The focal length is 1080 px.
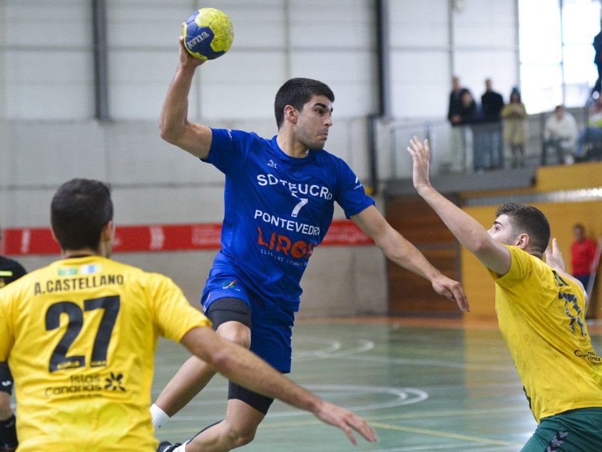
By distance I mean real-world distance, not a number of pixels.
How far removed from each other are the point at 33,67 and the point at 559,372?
24.8 metres

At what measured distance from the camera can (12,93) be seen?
92.3 feet

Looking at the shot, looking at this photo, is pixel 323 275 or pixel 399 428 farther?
pixel 323 275

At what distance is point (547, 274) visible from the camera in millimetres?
5466

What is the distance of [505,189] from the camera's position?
88.1ft

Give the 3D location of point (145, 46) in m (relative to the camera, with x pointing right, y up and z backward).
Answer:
(-4.20, 4.84, -29.18)

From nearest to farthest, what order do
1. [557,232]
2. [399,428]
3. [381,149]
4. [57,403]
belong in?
[57,403]
[399,428]
[557,232]
[381,149]

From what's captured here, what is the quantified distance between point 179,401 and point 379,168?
24.9 meters

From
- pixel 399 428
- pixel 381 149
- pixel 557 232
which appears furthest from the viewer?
pixel 381 149

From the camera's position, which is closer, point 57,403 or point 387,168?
point 57,403

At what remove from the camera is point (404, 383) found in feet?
49.4

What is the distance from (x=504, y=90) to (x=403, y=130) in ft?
12.0

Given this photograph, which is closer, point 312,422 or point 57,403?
point 57,403

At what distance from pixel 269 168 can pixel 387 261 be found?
25.0 metres

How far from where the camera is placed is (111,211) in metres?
4.08

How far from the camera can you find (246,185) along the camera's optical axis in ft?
22.3

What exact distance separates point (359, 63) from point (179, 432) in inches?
854

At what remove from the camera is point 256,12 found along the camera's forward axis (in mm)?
30471

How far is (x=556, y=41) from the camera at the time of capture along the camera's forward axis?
104 feet

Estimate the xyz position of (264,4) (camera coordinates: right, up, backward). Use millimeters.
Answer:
(-1039, 6269, -30552)

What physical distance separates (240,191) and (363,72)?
25.0m

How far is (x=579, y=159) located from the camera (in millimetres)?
25102

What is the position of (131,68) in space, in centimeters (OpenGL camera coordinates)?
(-457, 423, -2899)
